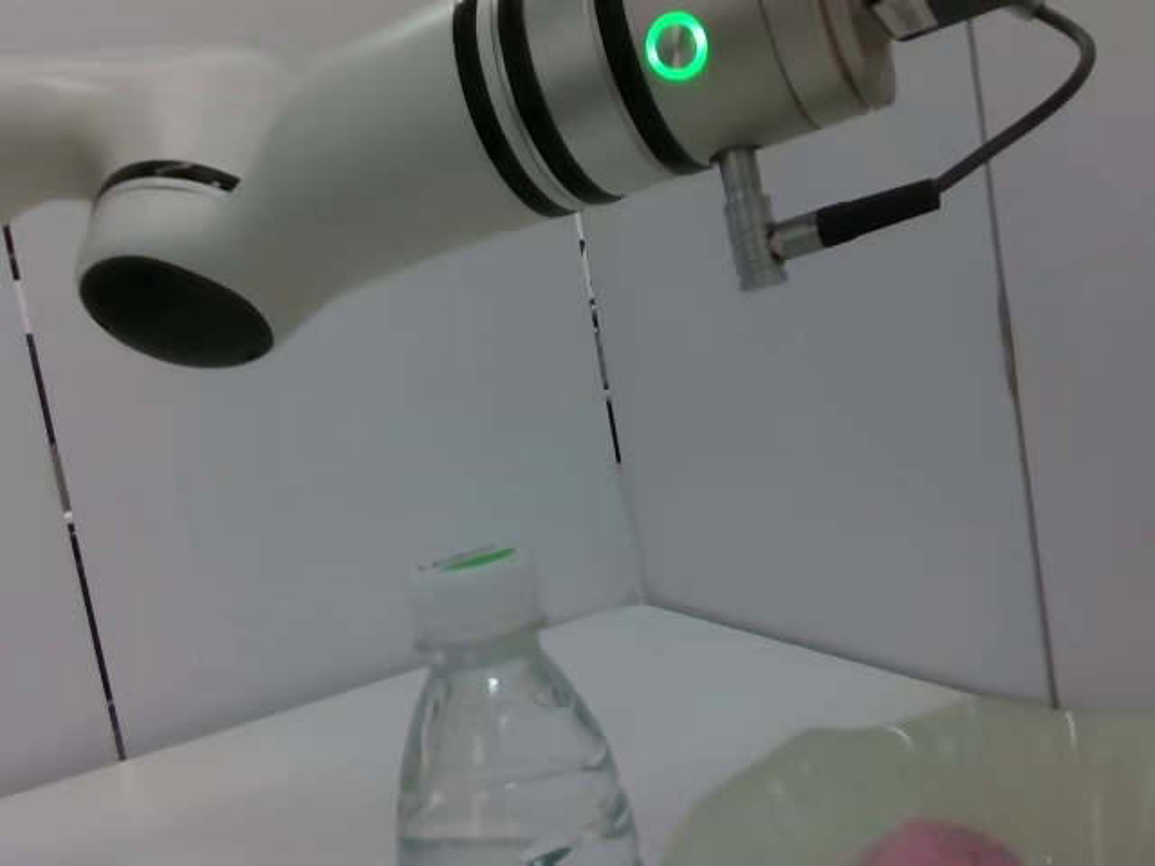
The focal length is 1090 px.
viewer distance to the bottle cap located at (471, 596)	24.1cm
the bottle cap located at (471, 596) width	2.0cm
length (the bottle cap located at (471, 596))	2.9cm
